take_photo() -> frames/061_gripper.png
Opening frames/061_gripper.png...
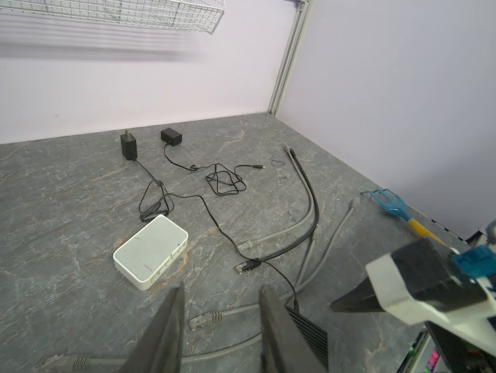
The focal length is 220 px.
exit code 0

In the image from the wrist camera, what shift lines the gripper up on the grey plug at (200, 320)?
left: 2.0 centimetres; down: 20.3 centimetres
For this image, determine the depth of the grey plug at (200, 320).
29.0 centimetres
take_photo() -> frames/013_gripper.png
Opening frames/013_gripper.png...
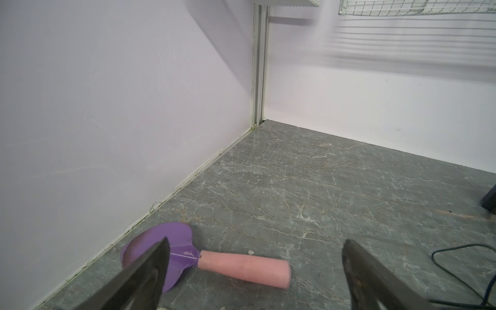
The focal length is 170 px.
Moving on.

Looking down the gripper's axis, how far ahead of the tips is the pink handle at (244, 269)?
5.4 centimetres
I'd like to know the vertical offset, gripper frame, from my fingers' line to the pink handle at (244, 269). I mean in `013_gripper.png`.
down: 10.2 centimetres
